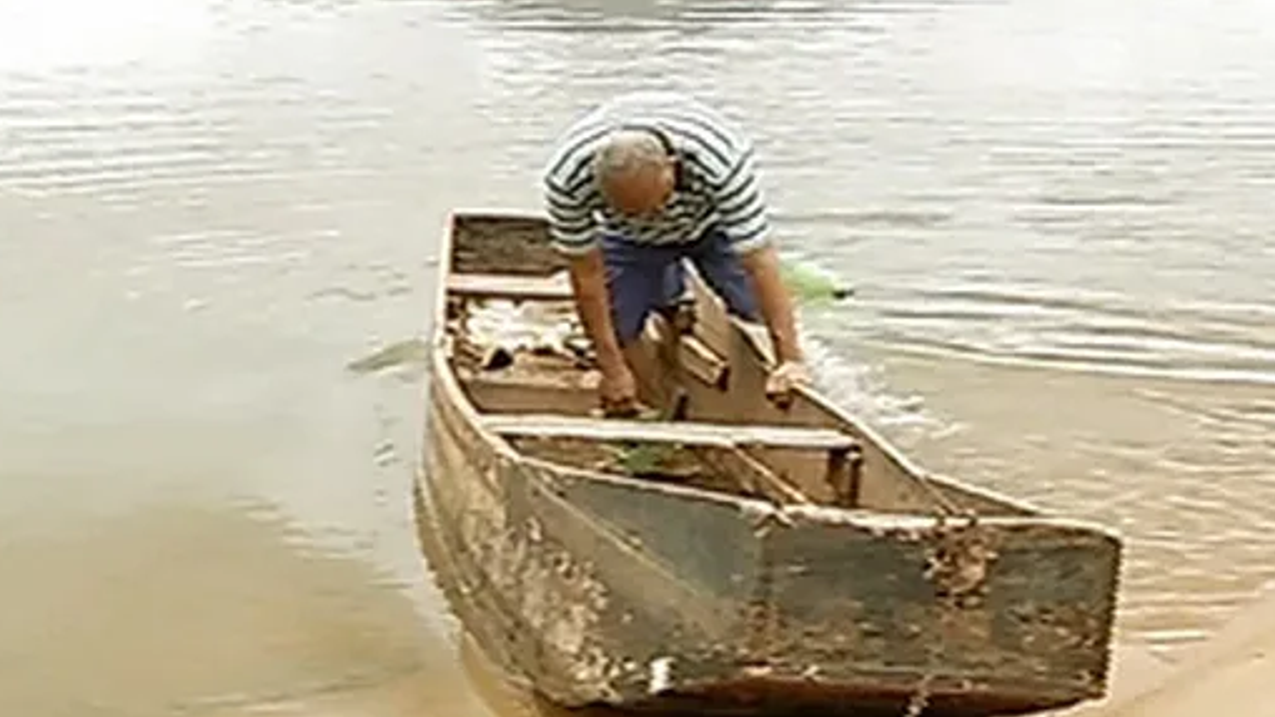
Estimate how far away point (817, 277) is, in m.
12.430
